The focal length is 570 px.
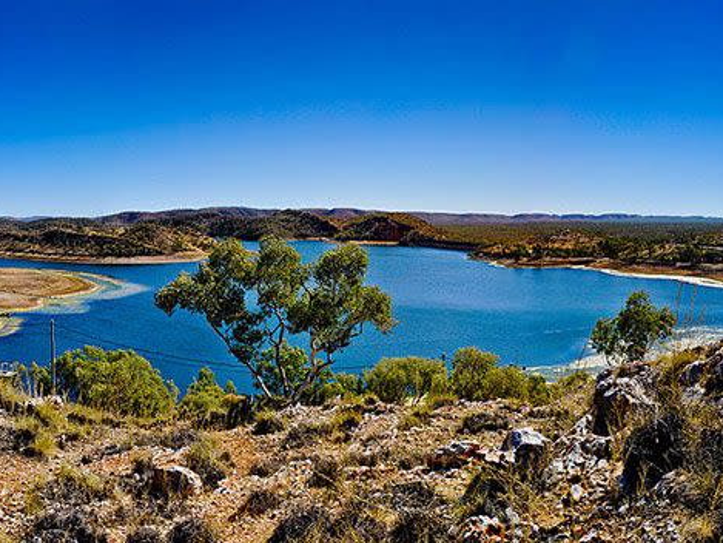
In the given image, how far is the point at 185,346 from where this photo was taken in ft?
155

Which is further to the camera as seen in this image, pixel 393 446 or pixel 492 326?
pixel 492 326

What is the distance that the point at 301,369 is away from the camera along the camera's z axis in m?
25.5

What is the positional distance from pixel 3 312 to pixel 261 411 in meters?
56.9

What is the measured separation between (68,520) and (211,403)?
11003 mm

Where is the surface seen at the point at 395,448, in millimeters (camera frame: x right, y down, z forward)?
(517, 2704, 8657)

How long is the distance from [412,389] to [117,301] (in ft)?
167

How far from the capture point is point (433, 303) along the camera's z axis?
6879 cm

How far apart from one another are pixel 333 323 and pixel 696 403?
12.2 m

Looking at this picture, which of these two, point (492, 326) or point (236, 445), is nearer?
point (236, 445)

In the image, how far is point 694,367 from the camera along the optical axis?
7.31 m

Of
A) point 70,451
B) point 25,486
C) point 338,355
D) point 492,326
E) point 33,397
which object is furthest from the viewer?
point 492,326

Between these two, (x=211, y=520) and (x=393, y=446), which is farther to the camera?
(x=393, y=446)

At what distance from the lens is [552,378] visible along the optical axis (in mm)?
35798

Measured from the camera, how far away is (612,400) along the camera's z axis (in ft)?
22.4

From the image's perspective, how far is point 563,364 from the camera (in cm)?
4162

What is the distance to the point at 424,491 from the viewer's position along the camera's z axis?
21.4ft

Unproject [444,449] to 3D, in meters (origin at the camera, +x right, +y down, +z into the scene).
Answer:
(1.12, 2.39, 7.60)

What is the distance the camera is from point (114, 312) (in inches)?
2397

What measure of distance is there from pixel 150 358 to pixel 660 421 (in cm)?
4280

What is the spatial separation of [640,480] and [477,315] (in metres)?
57.2

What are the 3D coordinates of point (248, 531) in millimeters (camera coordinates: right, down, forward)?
(-1331, 3072, 6681)

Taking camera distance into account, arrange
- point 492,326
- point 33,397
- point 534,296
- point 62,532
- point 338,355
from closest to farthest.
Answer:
point 62,532 → point 33,397 → point 338,355 → point 492,326 → point 534,296
